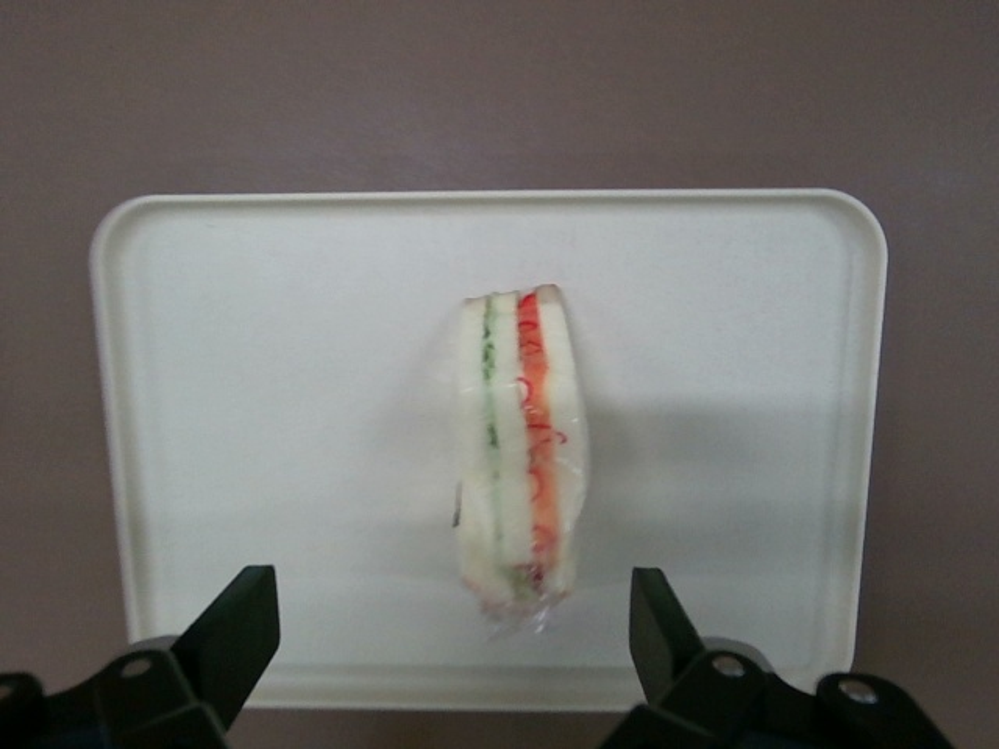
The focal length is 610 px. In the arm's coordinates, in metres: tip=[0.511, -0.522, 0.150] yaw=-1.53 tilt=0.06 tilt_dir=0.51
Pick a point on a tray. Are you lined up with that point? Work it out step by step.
Tray: pixel (275, 328)
Going straight down, the gripper lands at: (476, 497)
Error right in the picture ≈ -0.105 m
Error up in the picture ≈ 0.063 m
Picture right, in the arm's axes = (cos(yaw), sin(yaw)) = (cos(-1.53), sin(-1.53)) = (0.041, -0.999)
Picture up, in the arm's axes = (-sin(yaw), cos(yaw)) = (0.999, 0.041)
Move = error right × picture right + error up × picture up = -0.105 × (0.041, -0.999) + 0.063 × (0.999, 0.041) = (0.059, 0.107) m
Goal = tip + move = (0.511, -0.522) + (0.059, 0.107) = (0.570, -0.415) m
Distance to move = √(0.059² + 0.107²) = 0.122 m
Lined up (within 0.02 m)? 0.122 ≥ 0.02, so no
